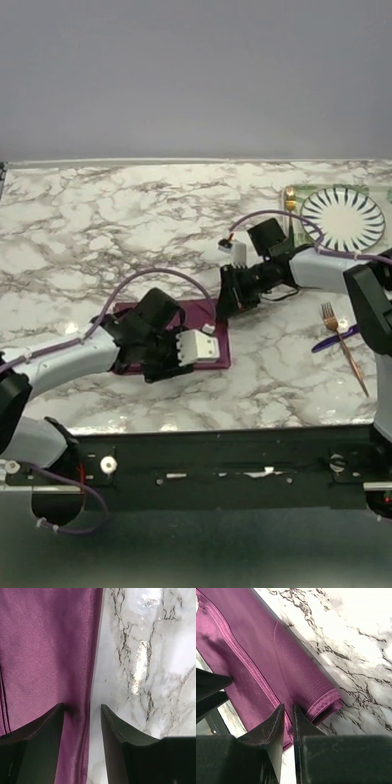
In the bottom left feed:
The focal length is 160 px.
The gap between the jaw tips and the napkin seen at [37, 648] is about 0.07 metres.
